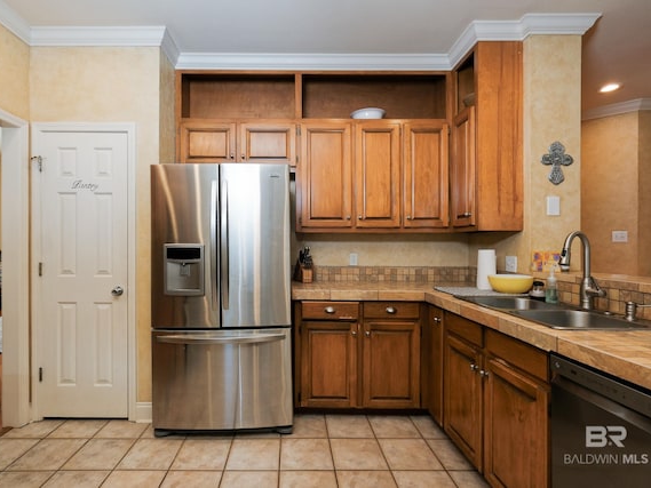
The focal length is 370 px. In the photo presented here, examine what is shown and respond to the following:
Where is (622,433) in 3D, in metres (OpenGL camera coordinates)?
(0.86, -0.55, -1.12)

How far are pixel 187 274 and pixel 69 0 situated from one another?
6.03 ft

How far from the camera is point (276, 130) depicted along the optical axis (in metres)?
2.95

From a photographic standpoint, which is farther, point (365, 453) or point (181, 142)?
point (181, 142)

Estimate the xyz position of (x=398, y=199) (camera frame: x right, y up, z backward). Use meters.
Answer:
(0.58, 0.35, -2.99)

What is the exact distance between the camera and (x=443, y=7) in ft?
7.89

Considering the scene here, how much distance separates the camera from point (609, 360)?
116cm

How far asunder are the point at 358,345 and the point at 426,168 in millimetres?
1476

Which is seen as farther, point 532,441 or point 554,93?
point 554,93

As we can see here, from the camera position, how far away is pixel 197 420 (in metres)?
2.37

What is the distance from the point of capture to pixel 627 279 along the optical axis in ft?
6.23

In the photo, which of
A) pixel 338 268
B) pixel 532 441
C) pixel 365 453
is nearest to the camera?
pixel 532 441

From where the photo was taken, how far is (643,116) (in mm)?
4120

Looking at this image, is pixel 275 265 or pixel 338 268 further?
pixel 338 268

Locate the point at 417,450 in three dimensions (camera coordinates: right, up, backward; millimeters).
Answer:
(550, -1253, -2283)

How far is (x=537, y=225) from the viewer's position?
2.58 metres

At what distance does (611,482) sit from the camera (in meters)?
1.16

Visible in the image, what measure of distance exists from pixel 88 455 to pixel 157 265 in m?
1.18

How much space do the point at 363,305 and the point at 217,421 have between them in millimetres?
1217

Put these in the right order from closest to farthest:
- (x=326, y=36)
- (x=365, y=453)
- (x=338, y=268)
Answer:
1. (x=365, y=453)
2. (x=326, y=36)
3. (x=338, y=268)

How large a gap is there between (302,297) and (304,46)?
6.20 feet

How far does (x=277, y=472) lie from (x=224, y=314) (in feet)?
3.11

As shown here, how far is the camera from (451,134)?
299 cm
